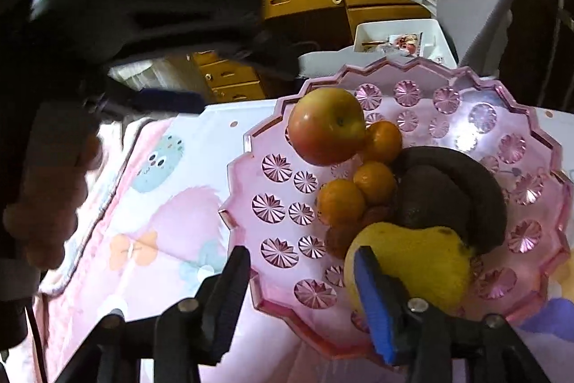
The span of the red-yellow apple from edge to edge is 63 mm.
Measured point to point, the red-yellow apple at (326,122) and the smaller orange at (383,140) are 58 mm apart.
